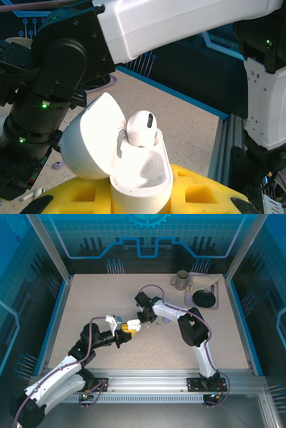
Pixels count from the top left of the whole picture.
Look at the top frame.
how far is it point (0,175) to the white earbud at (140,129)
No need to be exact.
Roughly 21 centimeters.
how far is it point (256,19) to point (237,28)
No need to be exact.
Roughly 3 centimeters.
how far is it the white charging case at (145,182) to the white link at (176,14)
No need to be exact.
Roughly 16 centimeters.
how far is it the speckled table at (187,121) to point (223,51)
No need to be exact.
Roughly 28 centimeters.
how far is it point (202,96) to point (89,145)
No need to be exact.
Roughly 74 centimeters.
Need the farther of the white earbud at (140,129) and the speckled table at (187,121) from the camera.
It would be the speckled table.
